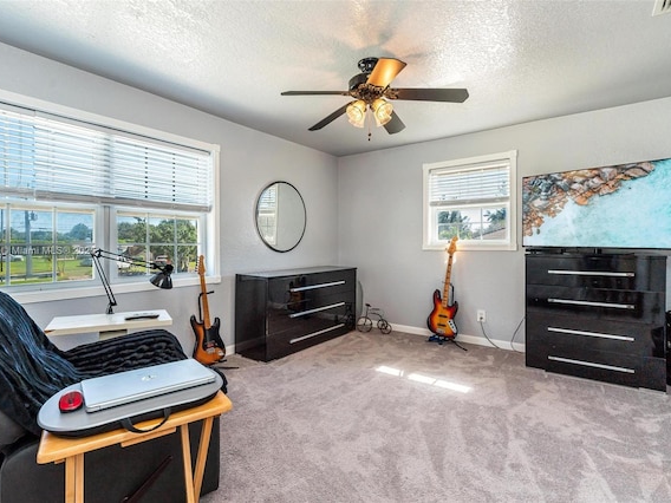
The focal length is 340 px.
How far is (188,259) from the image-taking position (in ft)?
10.8

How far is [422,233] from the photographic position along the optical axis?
14.2ft

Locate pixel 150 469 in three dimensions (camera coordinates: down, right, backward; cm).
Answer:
(87, -74, -133)

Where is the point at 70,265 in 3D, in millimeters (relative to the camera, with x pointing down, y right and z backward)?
(103, -1999, -2494)

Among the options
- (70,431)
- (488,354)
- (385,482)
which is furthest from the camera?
(488,354)

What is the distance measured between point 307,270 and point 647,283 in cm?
300

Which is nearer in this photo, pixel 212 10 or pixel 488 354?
pixel 212 10

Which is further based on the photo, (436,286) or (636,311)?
(436,286)

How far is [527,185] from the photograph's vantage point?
133 inches

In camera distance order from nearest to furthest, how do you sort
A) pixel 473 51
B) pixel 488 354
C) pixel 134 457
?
pixel 134 457 → pixel 473 51 → pixel 488 354

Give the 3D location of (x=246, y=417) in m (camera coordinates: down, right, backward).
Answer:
(1.10, -0.59, -2.23)

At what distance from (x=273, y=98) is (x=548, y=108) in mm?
2542

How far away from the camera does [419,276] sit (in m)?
4.37

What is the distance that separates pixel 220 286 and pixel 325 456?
2.08 metres

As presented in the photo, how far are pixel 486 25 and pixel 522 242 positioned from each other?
6.91 ft

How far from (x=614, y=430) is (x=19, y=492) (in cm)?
297

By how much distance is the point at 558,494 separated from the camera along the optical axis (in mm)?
1617

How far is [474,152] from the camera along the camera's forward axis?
3.98m

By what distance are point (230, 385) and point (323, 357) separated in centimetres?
103

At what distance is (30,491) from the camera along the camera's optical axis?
112cm

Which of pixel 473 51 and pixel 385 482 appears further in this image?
pixel 473 51

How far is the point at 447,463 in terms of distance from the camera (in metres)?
1.82

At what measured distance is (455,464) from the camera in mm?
1812
